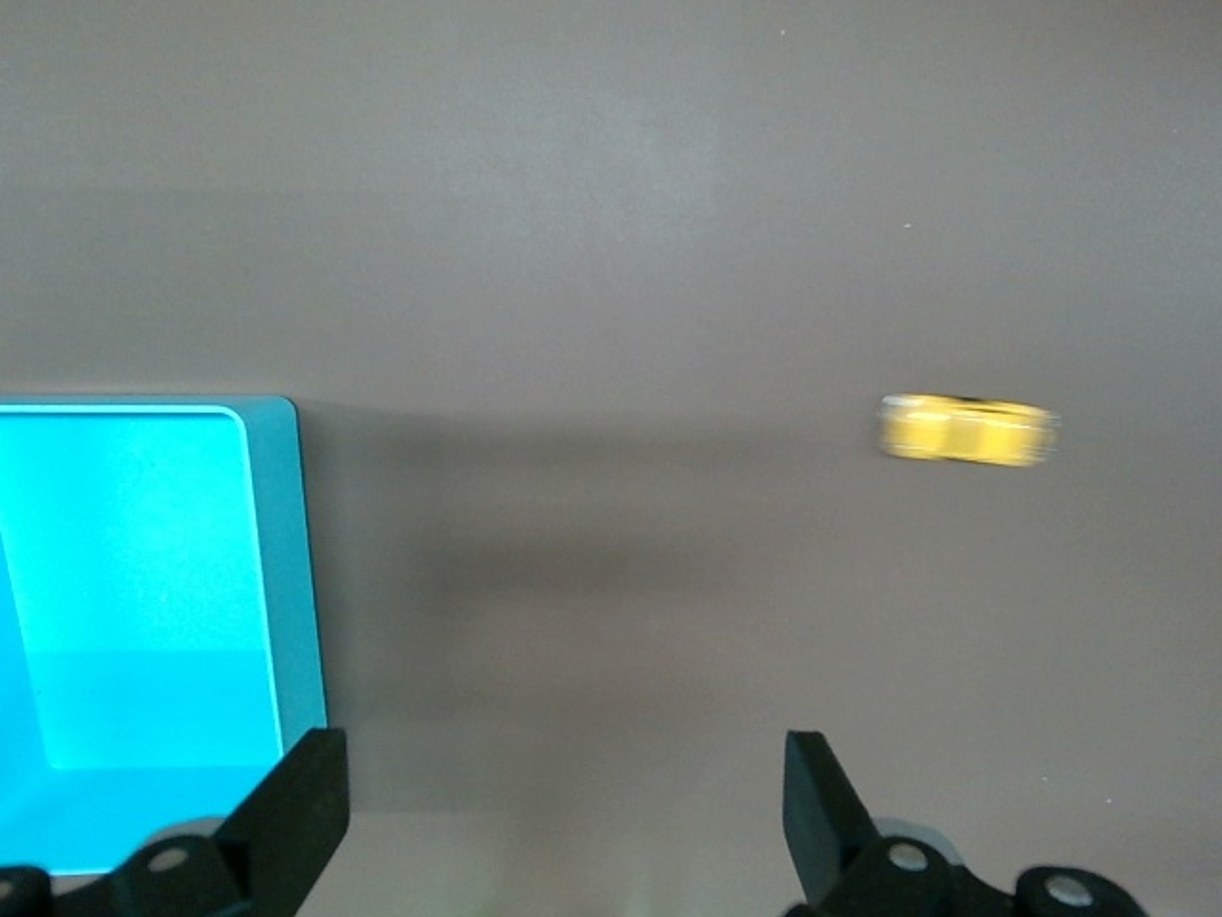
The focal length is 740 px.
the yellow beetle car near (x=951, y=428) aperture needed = 4.3cm
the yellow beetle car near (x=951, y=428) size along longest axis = 13.4cm
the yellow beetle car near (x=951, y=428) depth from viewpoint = 53.5cm
